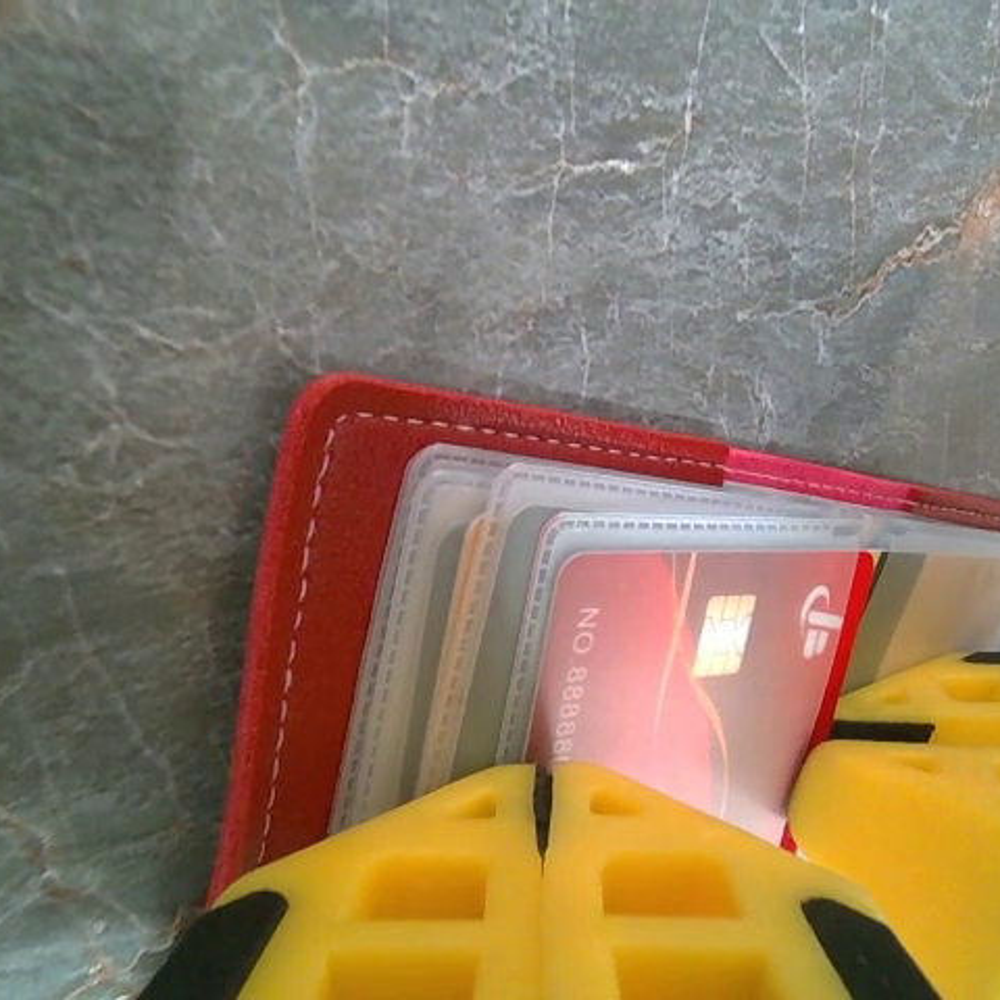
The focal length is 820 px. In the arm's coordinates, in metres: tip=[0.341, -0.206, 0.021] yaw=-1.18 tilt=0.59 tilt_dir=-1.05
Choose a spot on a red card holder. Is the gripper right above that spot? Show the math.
Red card holder: at (357, 428)
Spot straight below the gripper: (486, 748)
Gap right in the image ≈ -0.015 m
Gap up in the image ≈ 0.046 m
Image right, in the arm's axes = (cos(yaw), sin(yaw)) = (cos(-1.18), sin(-1.18)) = (0.381, -0.925)
Image up, in the arm's axes = (-sin(yaw), cos(yaw)) = (0.925, 0.381)
Move = gap right × image right + gap up × image up = -0.015 × (0.381, -0.925) + 0.046 × (0.925, 0.381) = (0.037, 0.031) m
Target = tip + move = (0.341, -0.206) + (0.037, 0.031) = (0.378, -0.175) m
Distance to move = √(0.037² + 0.031²) = 0.048 m
Lined up (within 0.02 m)? 0.048 ≥ 0.02, so no
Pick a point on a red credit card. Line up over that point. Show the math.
Red credit card: at (694, 665)
Spot straight below the gripper: (486, 748)
Gap right in the image ≈ 0.024 m
Gap up in the image ≈ 0.009 m
Image right, in the arm's axes = (cos(yaw), sin(yaw)) = (cos(-1.18), sin(-1.18)) = (0.381, -0.925)
Image up, in the arm's axes = (-sin(yaw), cos(yaw)) = (0.925, 0.381)
Move = gap right × image right + gap up × image up = 0.024 × (0.381, -0.925) + 0.009 × (0.925, 0.381) = (0.017, -0.019) m
Target = tip + move = (0.341, -0.206) + (0.017, -0.019) = (0.358, -0.225) m
Distance to move = √(0.017² + (-0.019)²) = 0.025 m
Already lined up (within 0.02 m)? 0.025 ≥ 0.02, so no
